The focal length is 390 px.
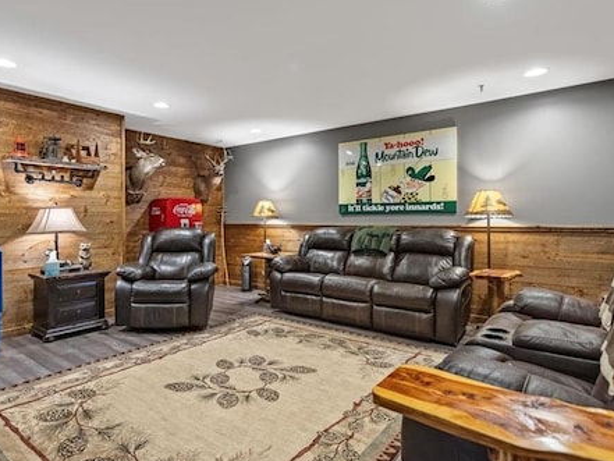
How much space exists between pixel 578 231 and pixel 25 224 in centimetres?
551

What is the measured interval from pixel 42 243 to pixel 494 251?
489 cm

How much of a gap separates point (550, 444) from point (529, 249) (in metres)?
3.79

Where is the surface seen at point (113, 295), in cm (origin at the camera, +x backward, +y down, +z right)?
(-452, 79, -235)

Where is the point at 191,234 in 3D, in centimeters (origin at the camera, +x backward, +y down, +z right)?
(-452, 5, -139)

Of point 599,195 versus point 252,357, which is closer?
point 252,357

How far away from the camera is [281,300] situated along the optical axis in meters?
4.69

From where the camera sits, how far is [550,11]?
2.60m

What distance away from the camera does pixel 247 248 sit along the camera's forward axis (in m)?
6.60

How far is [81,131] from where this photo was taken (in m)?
4.13

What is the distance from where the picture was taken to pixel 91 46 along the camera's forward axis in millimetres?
2694

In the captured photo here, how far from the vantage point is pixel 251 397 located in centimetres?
251

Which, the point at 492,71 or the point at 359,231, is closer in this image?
the point at 492,71

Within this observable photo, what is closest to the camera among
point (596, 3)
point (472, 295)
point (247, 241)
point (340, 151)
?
point (596, 3)

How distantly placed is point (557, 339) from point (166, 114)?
4284mm

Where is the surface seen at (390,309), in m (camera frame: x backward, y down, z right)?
(-4.00, 0.77, 0.79)

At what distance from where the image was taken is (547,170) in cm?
428

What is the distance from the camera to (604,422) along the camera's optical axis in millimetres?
1128

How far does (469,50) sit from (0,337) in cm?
479

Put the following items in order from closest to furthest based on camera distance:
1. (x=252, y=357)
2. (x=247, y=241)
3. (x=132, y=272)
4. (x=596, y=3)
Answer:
(x=596, y=3) < (x=252, y=357) < (x=132, y=272) < (x=247, y=241)

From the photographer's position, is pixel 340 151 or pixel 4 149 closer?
pixel 4 149

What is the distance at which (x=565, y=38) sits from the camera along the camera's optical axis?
300 cm

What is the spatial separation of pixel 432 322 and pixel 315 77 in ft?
8.19
